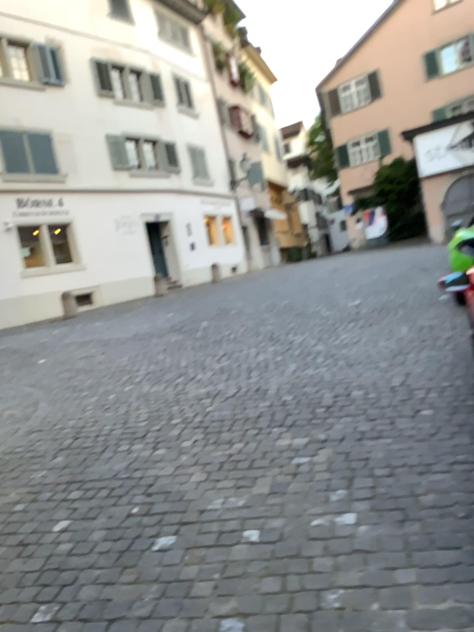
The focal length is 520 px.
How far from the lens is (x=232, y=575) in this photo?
2.13 metres

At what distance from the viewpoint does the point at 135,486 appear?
10.3 ft

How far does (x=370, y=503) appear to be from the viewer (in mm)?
2439

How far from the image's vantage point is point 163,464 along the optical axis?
3.40m

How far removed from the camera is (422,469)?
2676 millimetres

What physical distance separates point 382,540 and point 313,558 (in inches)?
11.8

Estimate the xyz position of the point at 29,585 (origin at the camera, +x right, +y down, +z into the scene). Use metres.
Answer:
(-0.93, 1.24, 2.33)

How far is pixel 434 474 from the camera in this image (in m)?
2.61

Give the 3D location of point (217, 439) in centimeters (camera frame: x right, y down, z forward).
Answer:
(-13, 92, 366)

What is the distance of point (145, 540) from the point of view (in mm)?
2518

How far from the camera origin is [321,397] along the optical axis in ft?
13.4

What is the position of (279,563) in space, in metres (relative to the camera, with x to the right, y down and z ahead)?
(0.18, 1.05, 2.14)

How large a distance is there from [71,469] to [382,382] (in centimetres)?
243

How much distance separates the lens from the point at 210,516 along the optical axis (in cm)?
262

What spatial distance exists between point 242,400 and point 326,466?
1622mm

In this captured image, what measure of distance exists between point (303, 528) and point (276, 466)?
2.26 feet
